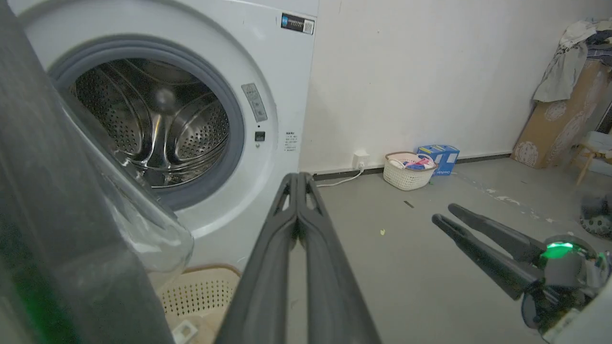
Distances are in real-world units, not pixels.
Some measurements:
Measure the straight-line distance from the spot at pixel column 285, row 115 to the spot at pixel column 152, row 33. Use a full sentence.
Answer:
Measured point to point, the spot at pixel column 285, row 115 and the spot at pixel column 152, row 33 are 0.265 metres apart.
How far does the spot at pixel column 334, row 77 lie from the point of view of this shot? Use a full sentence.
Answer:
The camera sees the spot at pixel column 334, row 77 at a depth of 1.106 metres.
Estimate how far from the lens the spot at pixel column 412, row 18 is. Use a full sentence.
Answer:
The spot at pixel column 412, row 18 appears at a camera distance of 1.100 metres.
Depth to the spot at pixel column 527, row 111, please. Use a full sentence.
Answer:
The spot at pixel column 527, row 111 is at a depth of 1.869 metres.
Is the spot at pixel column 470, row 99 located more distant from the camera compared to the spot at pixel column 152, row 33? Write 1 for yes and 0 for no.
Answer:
1
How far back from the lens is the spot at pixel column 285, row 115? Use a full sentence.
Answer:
The camera sees the spot at pixel column 285, row 115 at a depth of 0.498 metres.
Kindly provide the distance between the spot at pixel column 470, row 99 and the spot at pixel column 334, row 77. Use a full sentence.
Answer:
The real-world distance between the spot at pixel column 470, row 99 and the spot at pixel column 334, row 77 is approximately 1.060 metres.
